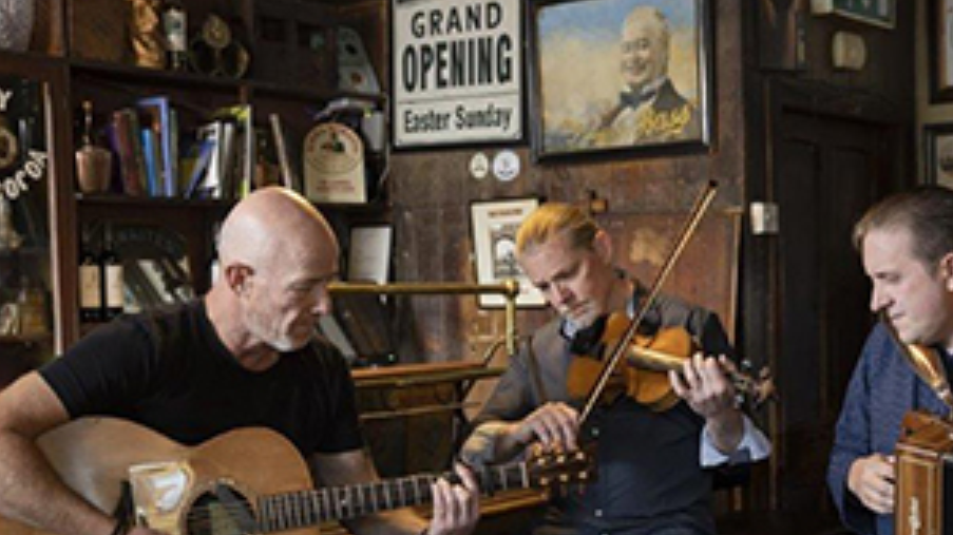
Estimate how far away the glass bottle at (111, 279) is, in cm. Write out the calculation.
Edge pixels: (107, 228), (110, 318)
Actual span ≈ 29.4 cm
Apparent span = √((110 − 107)² + (318 − 228)²) = 90 px
Focal length ≈ 1360 px
Distance = focal length × actual span ÷ apparent span = 1360 × 29.4 ÷ 90 = 444.3 cm
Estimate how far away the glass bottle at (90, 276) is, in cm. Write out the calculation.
Edge pixels: (87, 232), (90, 323)
Actual span ≈ 29.5 cm
Apparent span = √((90 − 87)² + (323 − 232)²) = 91 px
Distance = focal length × actual span ÷ apparent span = 1360 × 29.5 ÷ 91 = 440.9 cm
